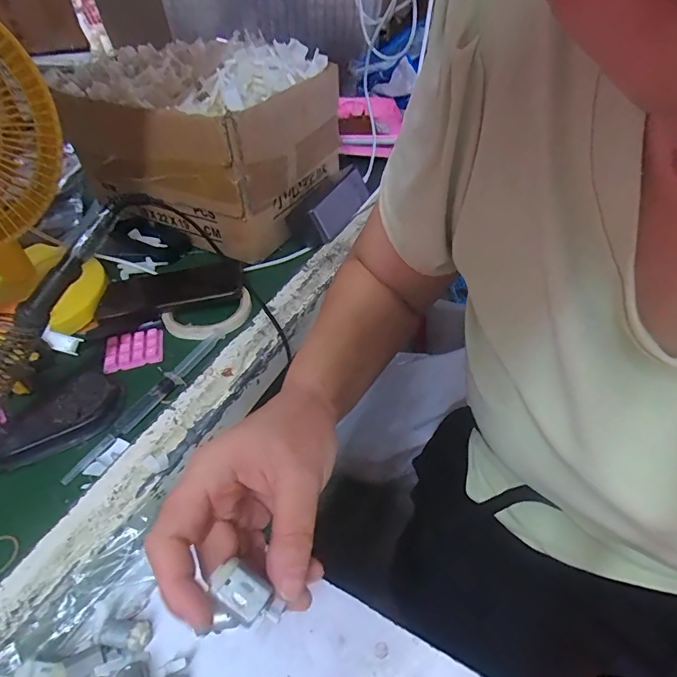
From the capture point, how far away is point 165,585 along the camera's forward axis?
18.8 cm

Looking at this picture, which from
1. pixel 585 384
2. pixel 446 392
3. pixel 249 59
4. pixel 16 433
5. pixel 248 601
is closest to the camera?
pixel 248 601

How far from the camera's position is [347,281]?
0.411 metres

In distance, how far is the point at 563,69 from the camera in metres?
0.195

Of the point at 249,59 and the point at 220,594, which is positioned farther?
the point at 249,59

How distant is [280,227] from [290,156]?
0.091 metres

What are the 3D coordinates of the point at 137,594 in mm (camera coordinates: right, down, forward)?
(-139, 178, 310)

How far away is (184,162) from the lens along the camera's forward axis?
19.67 inches

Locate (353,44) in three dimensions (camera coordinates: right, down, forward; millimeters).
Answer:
(29, -579, 879)

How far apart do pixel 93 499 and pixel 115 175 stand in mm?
444

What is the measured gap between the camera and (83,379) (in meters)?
0.443

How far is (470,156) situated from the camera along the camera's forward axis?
0.793 feet

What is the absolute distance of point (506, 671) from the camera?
35.3 cm

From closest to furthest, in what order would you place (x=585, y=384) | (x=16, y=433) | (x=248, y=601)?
(x=248, y=601), (x=585, y=384), (x=16, y=433)

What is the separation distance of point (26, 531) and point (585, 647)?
443mm

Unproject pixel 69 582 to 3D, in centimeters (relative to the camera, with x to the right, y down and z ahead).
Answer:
(-18.6, 16.8, 30.7)

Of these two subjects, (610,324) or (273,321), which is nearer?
(610,324)

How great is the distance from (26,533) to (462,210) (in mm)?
397

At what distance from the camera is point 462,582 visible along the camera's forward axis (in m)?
0.404

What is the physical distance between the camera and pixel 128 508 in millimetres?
342

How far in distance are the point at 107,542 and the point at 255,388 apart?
0.594 feet

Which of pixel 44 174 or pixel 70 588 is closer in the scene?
pixel 70 588

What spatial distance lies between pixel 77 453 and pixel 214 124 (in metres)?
0.339
